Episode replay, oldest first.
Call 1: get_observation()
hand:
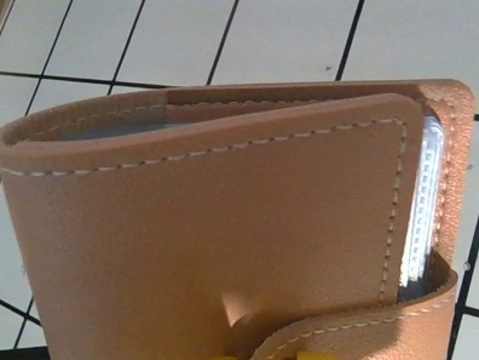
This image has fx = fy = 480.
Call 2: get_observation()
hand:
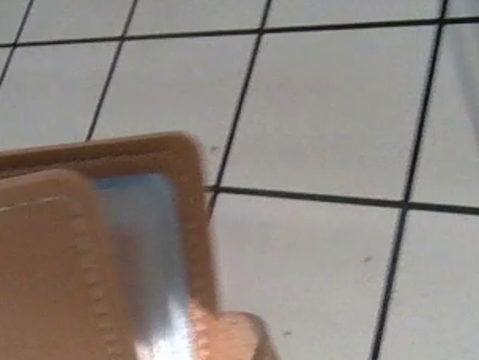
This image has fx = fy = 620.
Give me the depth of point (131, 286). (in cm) 10 cm
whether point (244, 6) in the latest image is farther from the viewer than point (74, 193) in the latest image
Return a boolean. True
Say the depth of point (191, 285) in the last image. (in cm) 11 cm
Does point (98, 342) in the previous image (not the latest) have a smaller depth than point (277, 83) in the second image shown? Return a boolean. True
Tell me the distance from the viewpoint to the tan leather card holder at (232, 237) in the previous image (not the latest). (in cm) 8 cm
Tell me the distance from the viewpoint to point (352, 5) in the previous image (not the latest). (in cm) 31 cm
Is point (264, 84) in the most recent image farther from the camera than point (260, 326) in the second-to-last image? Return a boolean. True
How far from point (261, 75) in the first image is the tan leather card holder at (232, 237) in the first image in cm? 27 cm
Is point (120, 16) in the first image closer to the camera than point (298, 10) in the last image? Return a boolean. False
